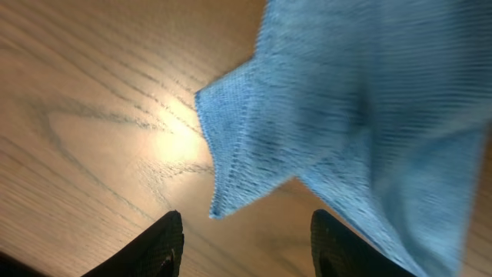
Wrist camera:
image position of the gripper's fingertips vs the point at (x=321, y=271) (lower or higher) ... Higher.
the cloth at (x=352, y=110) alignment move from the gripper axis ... 2.3 in to the right, 1.2 in up.
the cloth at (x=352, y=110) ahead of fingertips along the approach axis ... 2.1 in.
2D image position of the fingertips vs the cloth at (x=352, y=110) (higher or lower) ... Lower.
